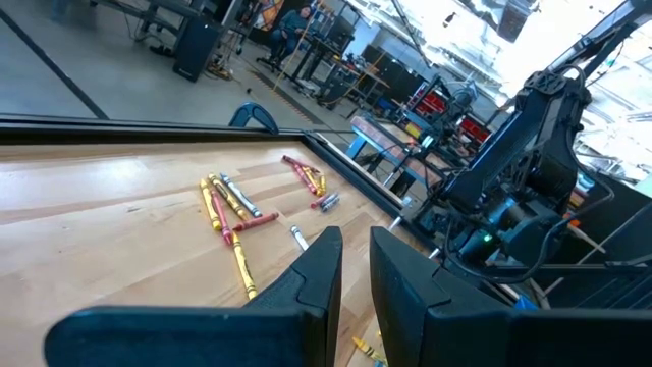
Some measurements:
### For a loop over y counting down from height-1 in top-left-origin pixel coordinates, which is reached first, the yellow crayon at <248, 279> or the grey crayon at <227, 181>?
The yellow crayon.

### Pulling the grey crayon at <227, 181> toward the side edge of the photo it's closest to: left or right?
Left.

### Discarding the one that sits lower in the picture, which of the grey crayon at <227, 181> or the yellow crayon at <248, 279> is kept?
The grey crayon.

